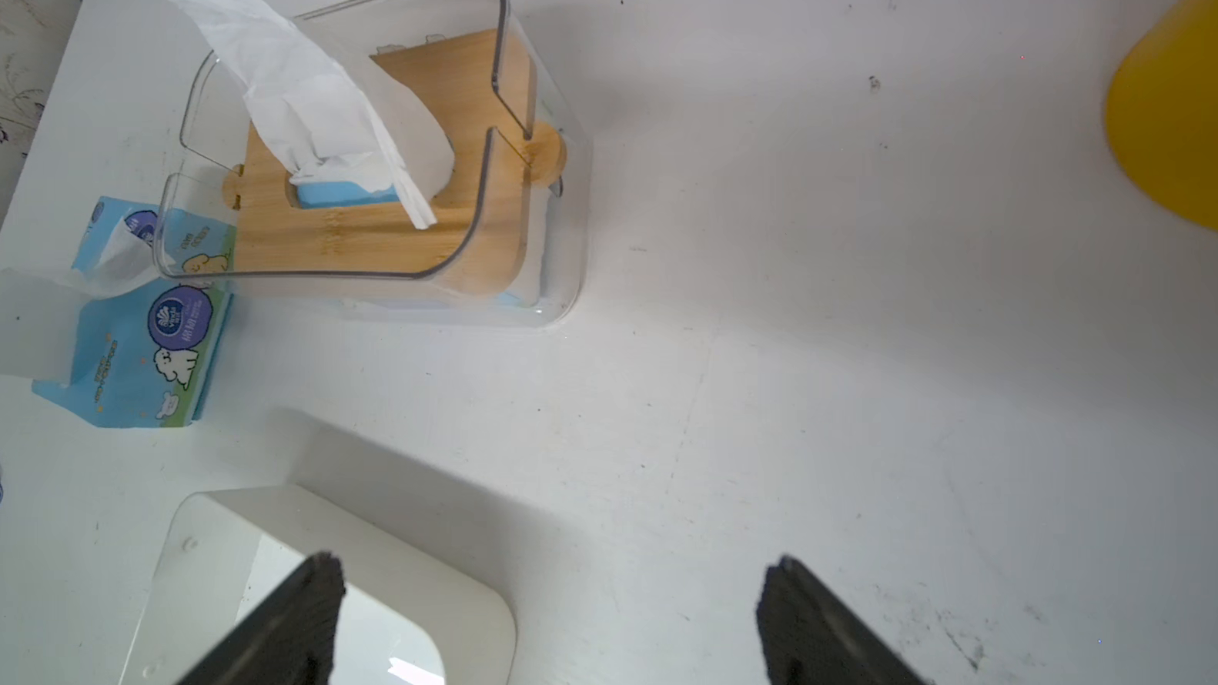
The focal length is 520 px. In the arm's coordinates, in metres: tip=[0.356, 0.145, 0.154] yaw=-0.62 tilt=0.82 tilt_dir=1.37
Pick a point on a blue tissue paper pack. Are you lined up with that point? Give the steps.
Blue tissue paper pack: at (149, 326)
Where the gripper would land if lowered vertically: (679, 505)
Offset right in the image ≈ -0.316 m
Offset up in the image ≈ 0.089 m
Image right, in the arm's axes = (cos(yaw), sin(yaw)) = (cos(-0.62), sin(-0.62)) = (0.814, -0.581)
Image up, in the arm's axes = (-sin(yaw), cos(yaw)) = (0.581, 0.814)
Move = offset right × image right + offset up × image up = -0.316 × (0.814, -0.581) + 0.089 × (0.581, 0.814) = (-0.206, 0.256) m
New position = tip + move = (0.356, 0.145) + (-0.206, 0.256) = (0.150, 0.401) m
Length of the move = √((-0.206)² + 0.256²) = 0.329 m
Lined up (within 0.02 m)? 0.329 ≥ 0.02, so no
